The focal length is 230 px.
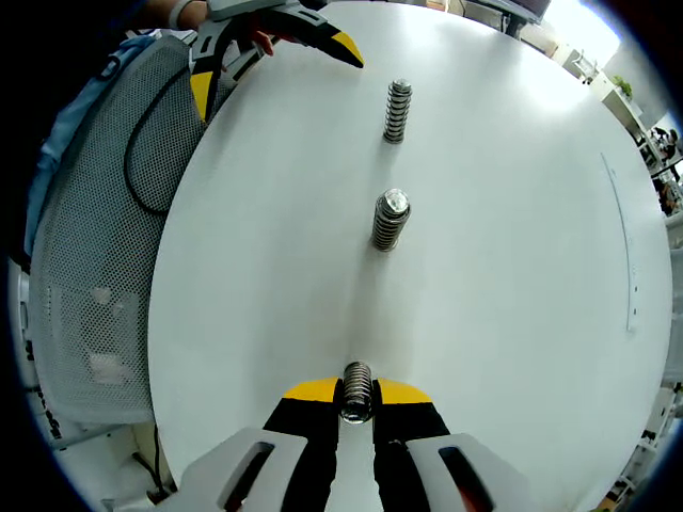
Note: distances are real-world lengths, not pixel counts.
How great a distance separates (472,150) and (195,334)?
276 millimetres

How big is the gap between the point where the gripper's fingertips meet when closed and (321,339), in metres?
0.03

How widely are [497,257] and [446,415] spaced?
12.1cm

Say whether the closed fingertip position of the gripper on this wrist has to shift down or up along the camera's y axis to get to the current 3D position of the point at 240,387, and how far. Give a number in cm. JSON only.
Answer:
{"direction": "down", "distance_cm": 2.4}

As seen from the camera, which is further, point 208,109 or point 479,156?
point 479,156

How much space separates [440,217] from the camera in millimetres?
148

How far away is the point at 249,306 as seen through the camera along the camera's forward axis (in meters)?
0.14

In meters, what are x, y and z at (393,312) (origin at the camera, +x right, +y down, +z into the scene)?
(0.026, 0.026, 0.140)

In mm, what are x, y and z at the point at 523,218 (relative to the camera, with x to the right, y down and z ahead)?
(143, -45, 145)

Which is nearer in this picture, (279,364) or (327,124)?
(279,364)

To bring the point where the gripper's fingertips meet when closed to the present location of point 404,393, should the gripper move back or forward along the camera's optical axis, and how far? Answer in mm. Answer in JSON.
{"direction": "back", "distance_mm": 38}

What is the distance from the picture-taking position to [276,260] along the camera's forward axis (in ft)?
0.49

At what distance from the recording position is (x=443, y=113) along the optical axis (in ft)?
0.53

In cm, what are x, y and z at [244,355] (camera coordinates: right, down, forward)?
(-7.7, 6.0, 14.0)

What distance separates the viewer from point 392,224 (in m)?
0.10

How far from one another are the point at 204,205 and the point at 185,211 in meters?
0.03

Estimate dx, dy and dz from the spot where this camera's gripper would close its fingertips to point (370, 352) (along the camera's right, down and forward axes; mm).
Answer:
(8, -10, 12)

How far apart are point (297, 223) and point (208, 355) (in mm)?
124

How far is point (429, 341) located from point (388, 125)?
0.515ft

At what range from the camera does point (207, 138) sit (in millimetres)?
171

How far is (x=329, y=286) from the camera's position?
14.5 centimetres

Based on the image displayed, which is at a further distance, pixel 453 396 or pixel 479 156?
pixel 479 156

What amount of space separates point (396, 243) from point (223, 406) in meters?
0.18

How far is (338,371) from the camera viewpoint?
0.448ft

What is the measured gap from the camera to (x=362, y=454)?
0.13 metres
